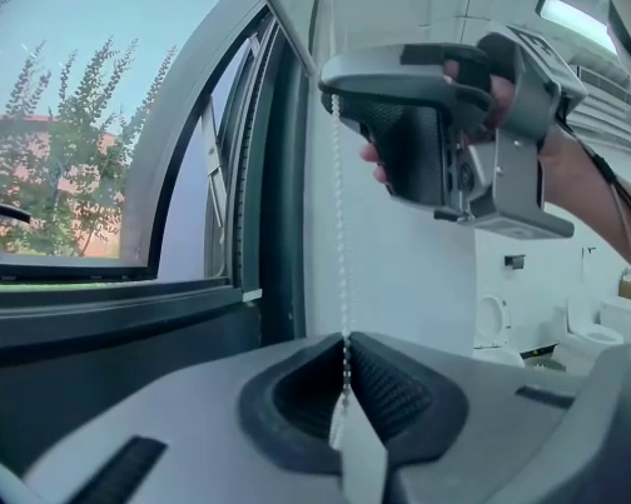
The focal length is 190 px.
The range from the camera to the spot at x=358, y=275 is 9.4 in.
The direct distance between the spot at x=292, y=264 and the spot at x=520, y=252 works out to 83.1 in.
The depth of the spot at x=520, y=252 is 45.2 in.
